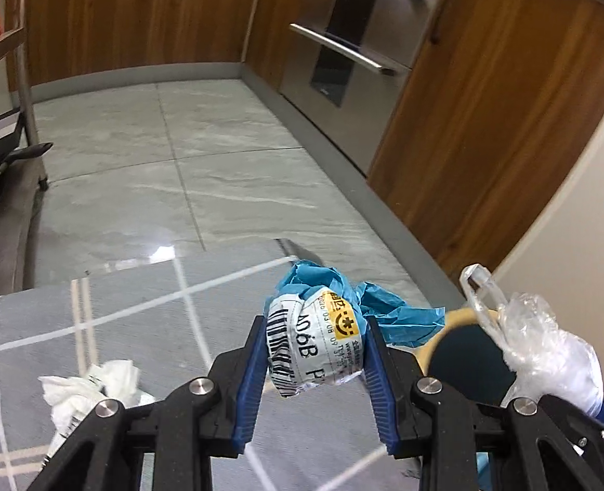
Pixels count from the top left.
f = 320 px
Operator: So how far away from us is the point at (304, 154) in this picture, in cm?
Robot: 106.6
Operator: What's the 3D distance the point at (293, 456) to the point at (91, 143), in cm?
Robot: 108.0
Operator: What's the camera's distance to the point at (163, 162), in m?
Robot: 0.872
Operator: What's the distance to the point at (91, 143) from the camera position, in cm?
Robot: 86.6
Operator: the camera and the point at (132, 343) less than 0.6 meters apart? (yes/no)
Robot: yes
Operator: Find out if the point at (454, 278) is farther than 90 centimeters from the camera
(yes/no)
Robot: no
